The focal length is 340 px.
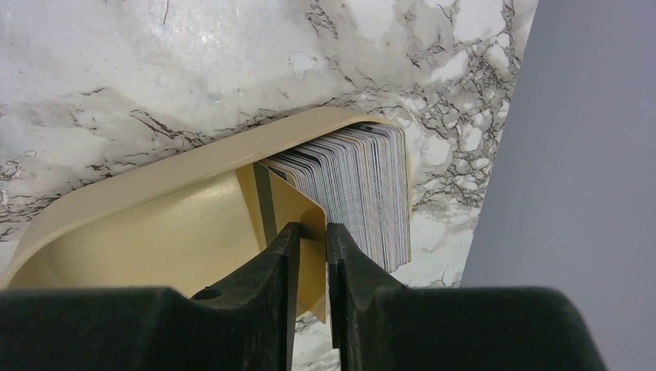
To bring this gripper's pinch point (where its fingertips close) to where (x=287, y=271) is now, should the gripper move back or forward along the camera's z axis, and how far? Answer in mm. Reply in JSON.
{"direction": "back", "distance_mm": 55}

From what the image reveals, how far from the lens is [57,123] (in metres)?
0.134

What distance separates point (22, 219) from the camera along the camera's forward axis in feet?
0.456

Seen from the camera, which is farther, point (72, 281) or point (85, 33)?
point (72, 281)

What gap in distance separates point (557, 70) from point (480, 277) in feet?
0.769

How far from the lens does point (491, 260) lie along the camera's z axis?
0.381 m

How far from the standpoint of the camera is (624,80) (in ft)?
0.848

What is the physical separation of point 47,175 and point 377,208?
14.9 cm

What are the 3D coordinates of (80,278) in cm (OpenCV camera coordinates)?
(-12.0, 4.4, 15.9)

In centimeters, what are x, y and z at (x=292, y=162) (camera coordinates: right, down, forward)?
(-1.7, -1.2, 15.4)

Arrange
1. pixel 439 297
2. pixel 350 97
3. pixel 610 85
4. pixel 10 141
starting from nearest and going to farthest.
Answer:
pixel 439 297 → pixel 10 141 → pixel 350 97 → pixel 610 85

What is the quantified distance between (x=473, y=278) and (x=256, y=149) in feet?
1.145

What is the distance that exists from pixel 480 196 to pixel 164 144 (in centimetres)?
28.4

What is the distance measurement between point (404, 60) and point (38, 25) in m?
0.184

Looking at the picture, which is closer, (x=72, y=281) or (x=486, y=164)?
(x=72, y=281)

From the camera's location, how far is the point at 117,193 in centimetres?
13.6

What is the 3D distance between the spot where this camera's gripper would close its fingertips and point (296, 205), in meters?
0.013

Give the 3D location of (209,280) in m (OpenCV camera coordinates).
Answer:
(-0.071, 0.054, 0.197)

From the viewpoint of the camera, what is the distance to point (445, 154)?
0.908 ft

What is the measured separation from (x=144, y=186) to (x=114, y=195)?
12 mm

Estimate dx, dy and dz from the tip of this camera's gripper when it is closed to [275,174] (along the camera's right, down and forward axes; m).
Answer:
(-0.018, -0.024, 0.004)

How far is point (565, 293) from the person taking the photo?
320 mm

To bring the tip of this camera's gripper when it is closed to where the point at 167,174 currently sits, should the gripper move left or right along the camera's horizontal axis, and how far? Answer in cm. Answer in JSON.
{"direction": "left", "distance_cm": 6.4}

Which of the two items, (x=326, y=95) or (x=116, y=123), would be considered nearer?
(x=116, y=123)

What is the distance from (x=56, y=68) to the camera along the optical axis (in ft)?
0.420

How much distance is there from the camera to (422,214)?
0.948ft

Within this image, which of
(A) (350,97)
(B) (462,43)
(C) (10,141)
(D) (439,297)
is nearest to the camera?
(D) (439,297)
